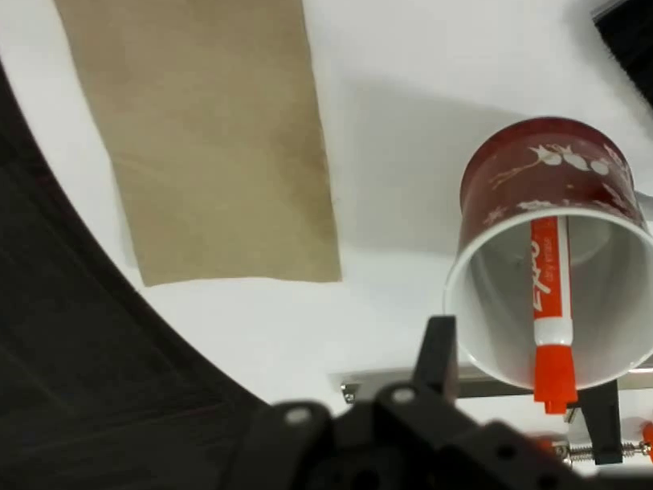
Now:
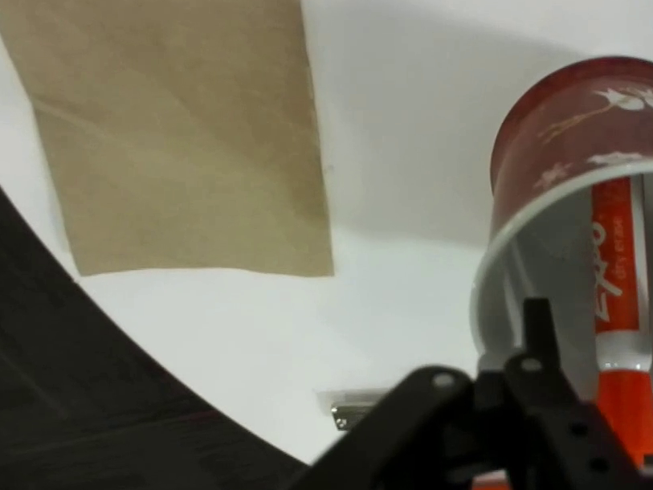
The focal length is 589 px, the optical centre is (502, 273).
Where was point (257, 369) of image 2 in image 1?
[280, 356]
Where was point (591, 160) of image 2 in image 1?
[519, 205]
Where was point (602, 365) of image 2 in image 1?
[538, 342]
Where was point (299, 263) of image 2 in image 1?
[314, 272]
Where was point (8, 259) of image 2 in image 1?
[16, 267]
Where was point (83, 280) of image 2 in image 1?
[145, 290]
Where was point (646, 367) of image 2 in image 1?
[568, 342]
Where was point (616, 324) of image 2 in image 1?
[546, 313]
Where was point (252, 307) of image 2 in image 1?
[277, 307]
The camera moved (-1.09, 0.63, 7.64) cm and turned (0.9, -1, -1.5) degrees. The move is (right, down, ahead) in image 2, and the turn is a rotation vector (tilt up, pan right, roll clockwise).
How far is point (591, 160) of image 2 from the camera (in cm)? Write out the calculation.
In image 1: (519, 205)
Lens distortion: small
Corrected for the turn = (519, 205) rotated by (-0.9, 1, 1.5) degrees = (531, 215)
Disparity in x = 531 - 591 = -60 px
Pixels from centre = 531 - 502 = 29 px
Depth = (focal length · move right - pixels from centre · move ahead) / disparity = (589 · (-1.09) - 29 · 7.64) / (-60) = (-642.01 - 221.56) / (-60) = -863.57 / (-60) = 14.4 cm
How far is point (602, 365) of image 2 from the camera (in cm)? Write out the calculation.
In image 1: (538, 342)
Lens distortion: small
Corrected for the turn = (538, 342) rotated by (-0.9, 1, 1.5) degrees = (546, 353)
Disparity in x = 546 - 602 = -56 px
Pixels from centre = 546 - 502 = 44 px
Depth = (focal length · move right - pixels from centre · move ahead) / disparity = (589 · (-1.09) - 44 · 7.64) / (-56) = (-642.01 - 336.16) / (-56) = -978.17 / (-56) = 17.5 cm
